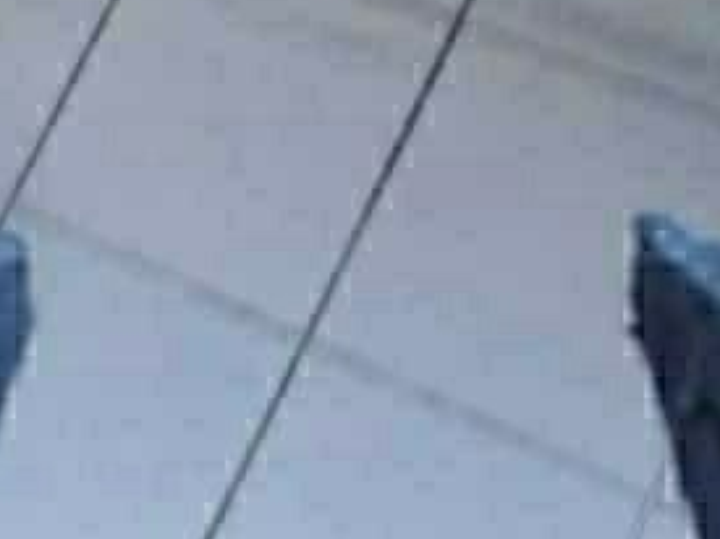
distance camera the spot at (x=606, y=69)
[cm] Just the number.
126.0

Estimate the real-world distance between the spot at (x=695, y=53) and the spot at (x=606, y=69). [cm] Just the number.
6.6

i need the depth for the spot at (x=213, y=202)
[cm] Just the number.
130.9

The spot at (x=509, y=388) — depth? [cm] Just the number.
124.0

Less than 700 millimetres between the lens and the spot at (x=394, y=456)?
Nope.

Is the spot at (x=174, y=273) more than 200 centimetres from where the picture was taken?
Nope.

